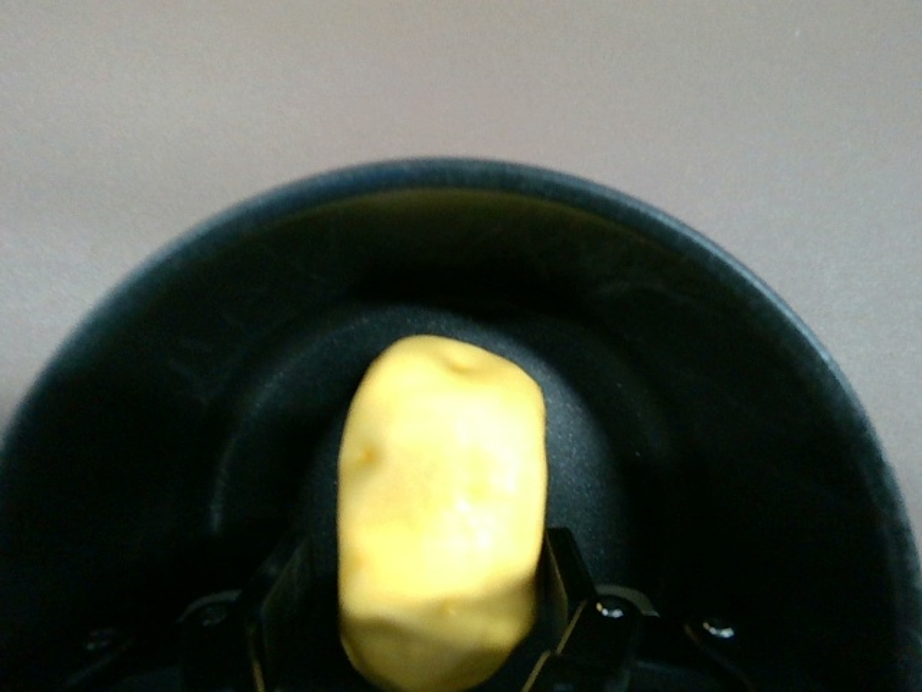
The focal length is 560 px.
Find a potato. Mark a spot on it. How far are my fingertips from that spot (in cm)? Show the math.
Where the fingertips would meet: pixel (427, 551), depth ~ 16.4 cm
Potato: pixel (442, 464), depth ~ 13.1 cm
Forward = object depth - fingertip depth = 13.1 - 16.4 = -3.3 cm
Right of the fingertips ~ 0.6 cm
Down from the fingertips ~ -3.2 cm
Total distance = sqrt(forward**2 + right**2 + down**2) = sqrt((-3.3)**2 + 0.6**2 + (-3.2)**2) = 4.6 cm
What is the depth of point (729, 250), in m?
0.190
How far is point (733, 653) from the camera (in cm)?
9.6
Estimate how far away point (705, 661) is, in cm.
9.7
